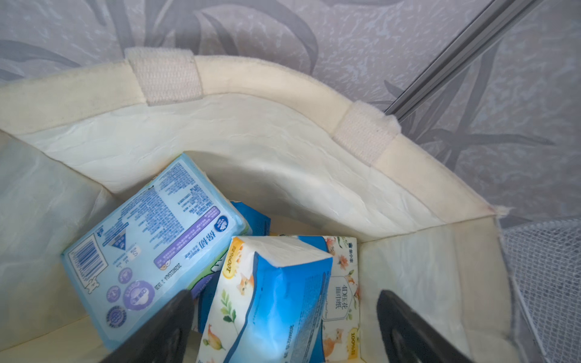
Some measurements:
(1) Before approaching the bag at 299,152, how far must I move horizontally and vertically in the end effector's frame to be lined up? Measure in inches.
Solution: To line the gripper up with the bag at 299,152 in its own frame, it should move 0.6 inches to the right and 0.8 inches up.
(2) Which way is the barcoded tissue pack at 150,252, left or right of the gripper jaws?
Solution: left
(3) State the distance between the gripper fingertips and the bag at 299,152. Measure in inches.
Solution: The fingertips are 5.4 inches from the bag at 299,152.
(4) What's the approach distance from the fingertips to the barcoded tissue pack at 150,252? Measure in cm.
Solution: 6.6 centimeters along the approach axis.
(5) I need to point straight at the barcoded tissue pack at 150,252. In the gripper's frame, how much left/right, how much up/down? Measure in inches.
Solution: To center the barcoded tissue pack at 150,252 on the tool axis, the gripper moves 4.5 inches to the left and 1.5 inches down.
